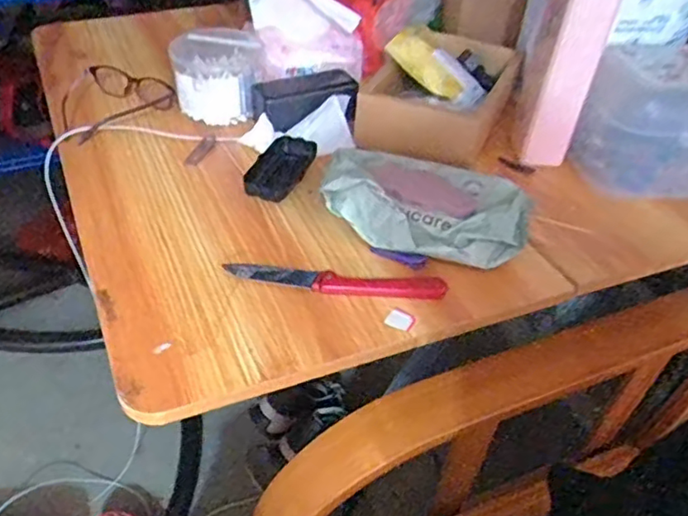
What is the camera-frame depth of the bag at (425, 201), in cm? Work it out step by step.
Opposite edges: (319, 189), (528, 229)
Actual size parallel to the image plane ≈ 21.7 cm
Apparent size = √((528 − 319)² + (229 − 189)²) = 213 px
Focal length ≈ 610 px
Distance = focal length × actual size ÷ apparent size = 610 × 21.7 ÷ 213 = 62.1 cm
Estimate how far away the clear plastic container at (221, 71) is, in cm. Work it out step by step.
Opposite edges: (216, 28), (216, 127)
Actual size parallel to the image plane ≈ 12.7 cm
Apparent size = 127 − 28 = 99 px
Distance = focal length × actual size ÷ apparent size = 610 × 12.7 ÷ 99 = 78.3 cm
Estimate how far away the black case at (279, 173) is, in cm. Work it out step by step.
Opposite edges: (302, 138), (256, 198)
Actual size parallel to the image plane ≈ 8.5 cm
Apparent size = √((302 − 256)² + (198 − 138)²) = 76 px
Distance = focal length × actual size ÷ apparent size = 610 × 8.5 ÷ 76 = 68.2 cm
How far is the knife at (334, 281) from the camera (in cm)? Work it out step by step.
Opposite edges: (231, 274), (448, 290)
Actual size parallel to the image plane ≈ 20.3 cm
Apparent size = √((448 − 231)² + (290 − 274)²) = 218 px
Distance = focal length × actual size ÷ apparent size = 610 × 20.3 ÷ 218 = 56.8 cm
